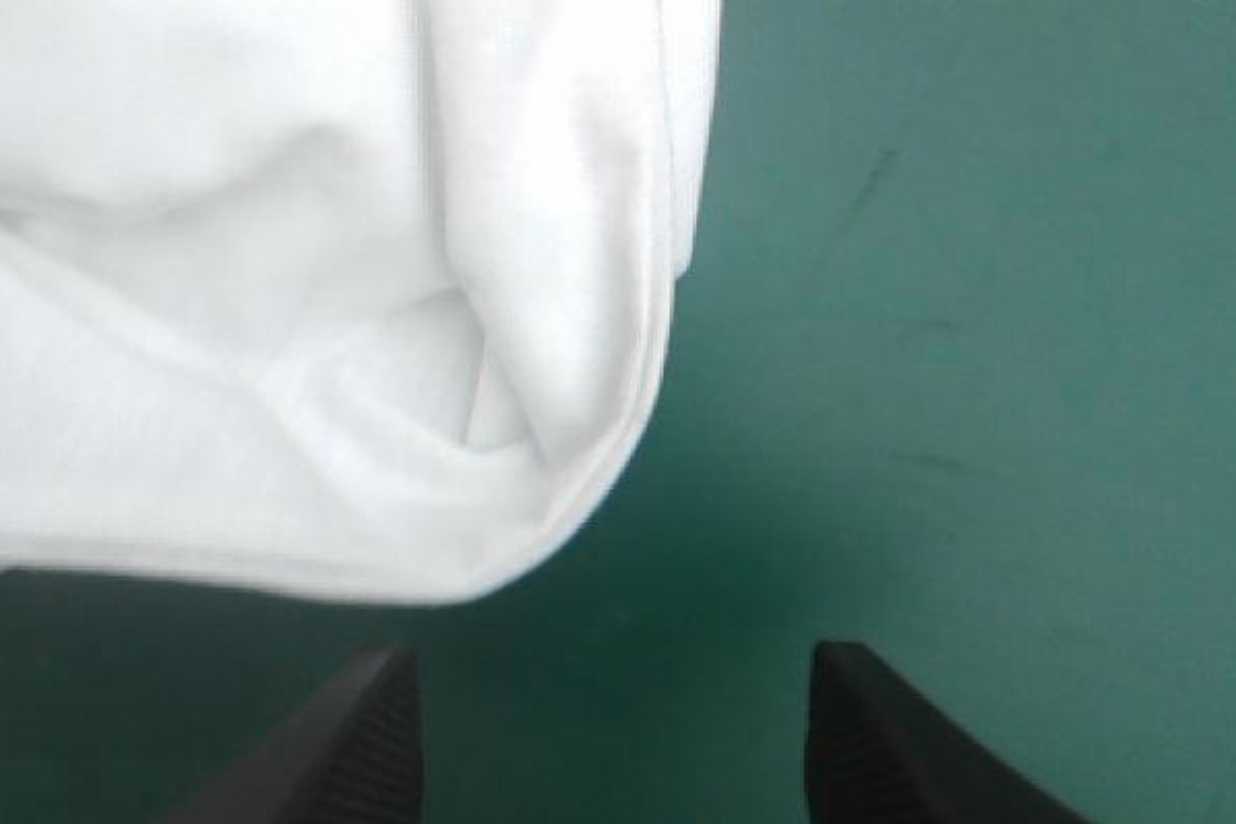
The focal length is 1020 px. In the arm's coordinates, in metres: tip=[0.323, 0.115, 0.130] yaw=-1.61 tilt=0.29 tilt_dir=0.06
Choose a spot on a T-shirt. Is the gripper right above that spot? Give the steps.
T-shirt: pixel (290, 290)
Spot straight below the gripper: (610, 617)
Gap right in the picture ~ -0.052 m
Gap up in the picture ~ 0.053 m
Picture right, in the arm's axes = (cos(yaw), sin(yaw)) = (cos(-1.61), sin(-1.61)) = (-0.039, -0.999)
Picture up, in the arm's axes = (-sin(yaw), cos(yaw)) = (0.999, -0.039)
Move = gap right * picture right + gap up * picture up = -0.052 * (-0.039, -0.999) + 0.053 * (0.999, -0.039) = (0.055, 0.050) m
Goal = tip + move = (0.323, 0.115) + (0.055, 0.050) = (0.378, 0.165) m
Distance to move = sqrt(0.055**2 + 0.050**2) = 0.074 m
Lined up (within 0.02 m)? 0.074 >= 0.02, so no
